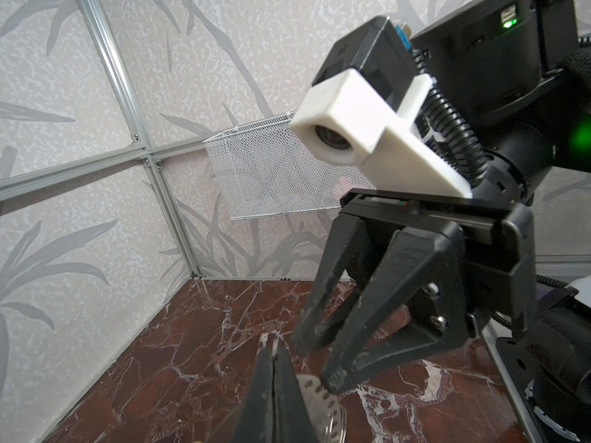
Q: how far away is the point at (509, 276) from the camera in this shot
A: 11.0cm
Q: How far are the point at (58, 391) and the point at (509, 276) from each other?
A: 71.0cm
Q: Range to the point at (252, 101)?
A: 56.7cm
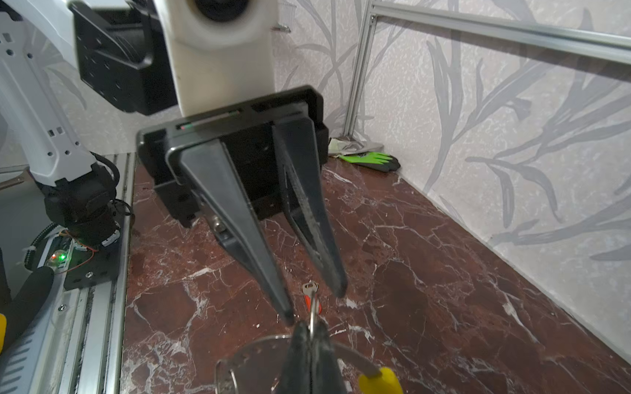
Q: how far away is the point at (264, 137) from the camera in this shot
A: 13.0cm
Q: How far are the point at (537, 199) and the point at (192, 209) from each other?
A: 64.5cm
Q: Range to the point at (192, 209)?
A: 15.2cm
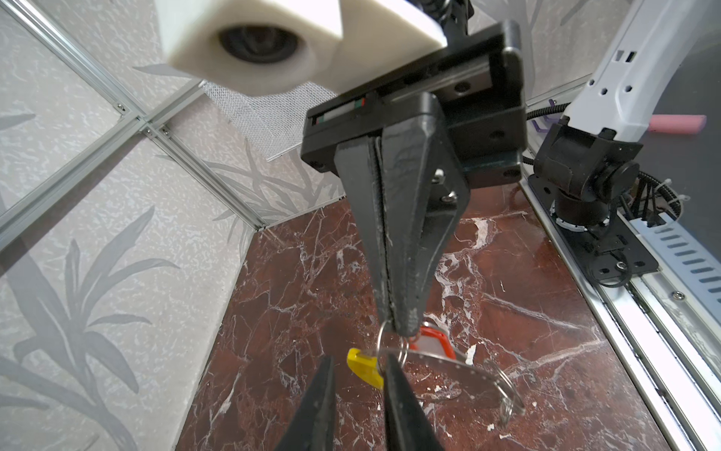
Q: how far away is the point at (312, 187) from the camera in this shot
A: 76.7cm
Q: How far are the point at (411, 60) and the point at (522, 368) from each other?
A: 35.7cm
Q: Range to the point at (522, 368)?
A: 31.0cm
